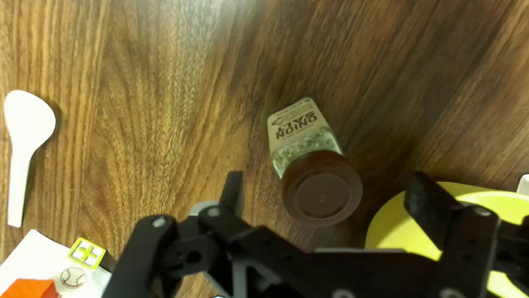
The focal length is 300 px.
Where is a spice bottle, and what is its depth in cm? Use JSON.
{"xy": [306, 128], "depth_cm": 19.1}
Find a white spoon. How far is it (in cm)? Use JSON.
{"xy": [29, 124], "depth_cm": 24.4}
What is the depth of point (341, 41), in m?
0.234
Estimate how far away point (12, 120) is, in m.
0.243
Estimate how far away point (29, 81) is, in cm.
23.8
